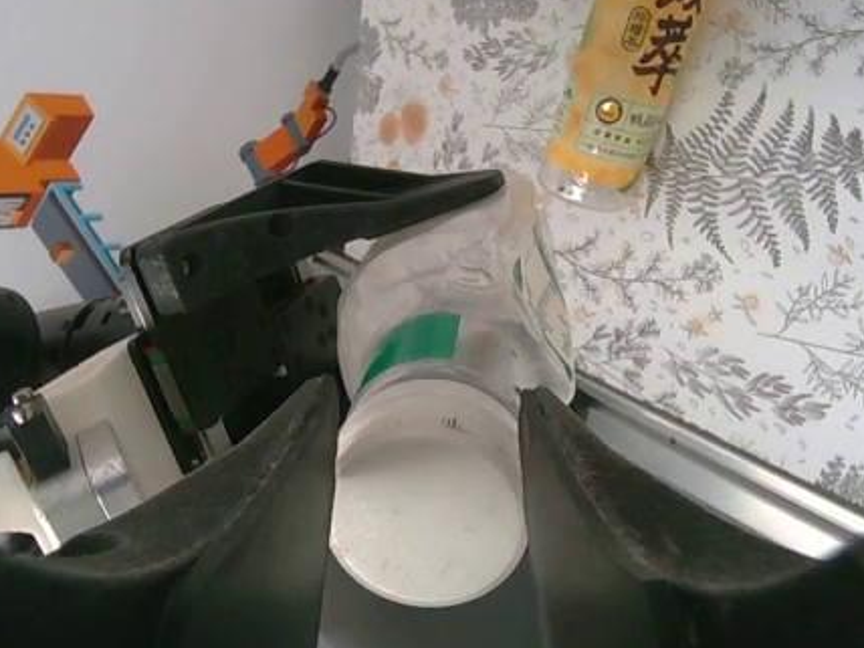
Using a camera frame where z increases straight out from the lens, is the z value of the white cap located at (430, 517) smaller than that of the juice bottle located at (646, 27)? yes
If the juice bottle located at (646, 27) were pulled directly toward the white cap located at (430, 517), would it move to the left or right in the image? left
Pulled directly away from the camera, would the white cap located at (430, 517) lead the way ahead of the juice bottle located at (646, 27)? no
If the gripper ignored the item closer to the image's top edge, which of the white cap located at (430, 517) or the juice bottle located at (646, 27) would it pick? the white cap
